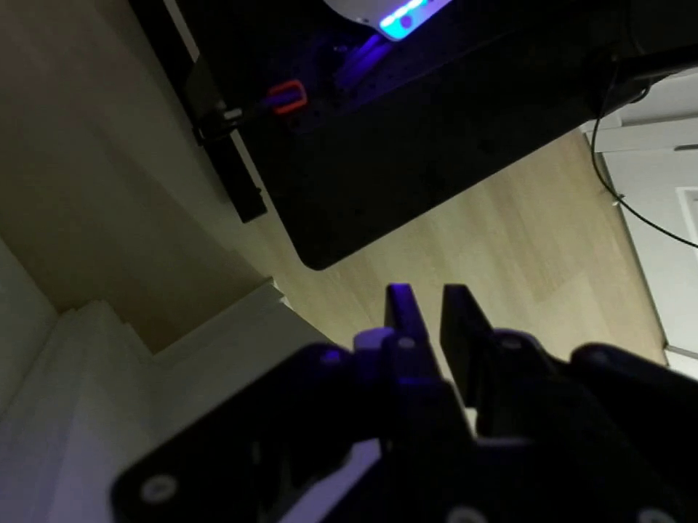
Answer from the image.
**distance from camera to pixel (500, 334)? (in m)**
0.131

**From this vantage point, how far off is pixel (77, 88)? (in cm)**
111.9

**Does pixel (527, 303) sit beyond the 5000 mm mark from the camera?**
no

